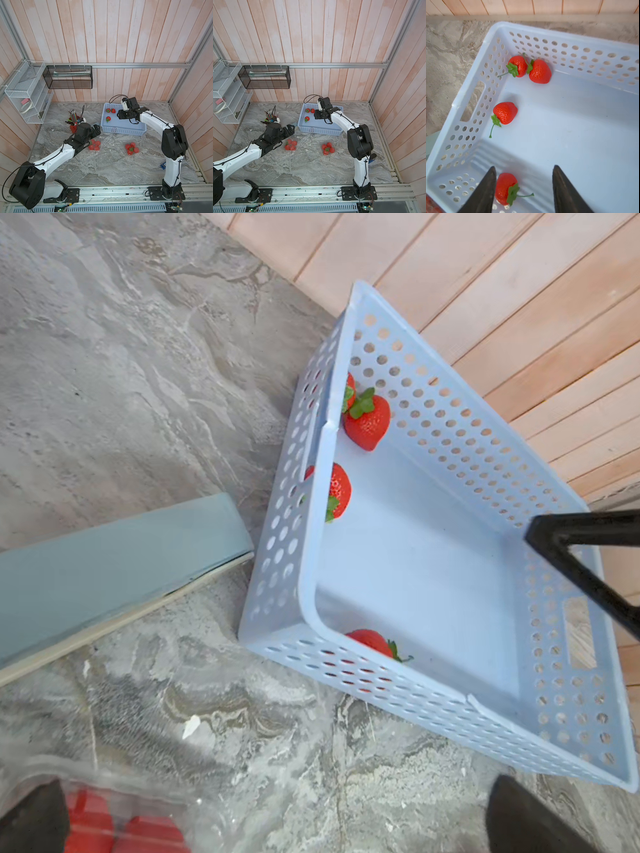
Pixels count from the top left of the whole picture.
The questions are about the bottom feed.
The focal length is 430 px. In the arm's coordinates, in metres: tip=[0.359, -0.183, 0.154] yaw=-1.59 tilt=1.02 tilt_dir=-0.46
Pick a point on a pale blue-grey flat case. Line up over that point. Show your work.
Pale blue-grey flat case: at (83, 585)
Going straight down, the gripper lands at: (104, 774)
Error right in the picture ≈ -0.034 m
Error up in the picture ≈ 0.061 m
Picture right, in the arm's axes = (cos(yaw), sin(yaw)) = (cos(-1.59), sin(-1.59)) = (-0.019, -1.000)
Picture up, in the arm's axes = (-sin(yaw), cos(yaw)) = (1.000, -0.019)
Move = error right * picture right + error up * picture up = -0.034 * (-0.019, -1.000) + 0.061 * (1.000, -0.019) = (0.062, 0.033) m
Target = tip + move = (0.359, -0.183) + (0.062, 0.033) = (0.421, -0.150) m
Distance to move = sqrt(0.062^2 + 0.033^2) = 0.070 m
Lined up before moving (within 0.02 m)? 0.070 >= 0.02, so no
